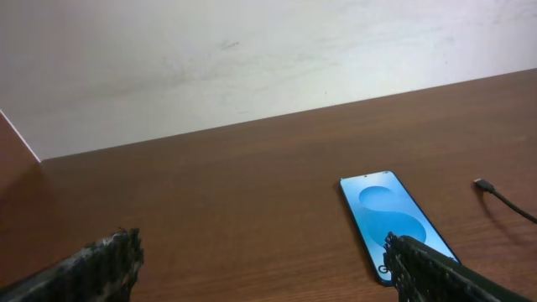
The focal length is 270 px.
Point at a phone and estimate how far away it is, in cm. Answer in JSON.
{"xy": [384, 209], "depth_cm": 31.7}
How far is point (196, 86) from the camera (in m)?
0.589
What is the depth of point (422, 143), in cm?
43.2
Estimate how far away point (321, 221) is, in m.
0.329
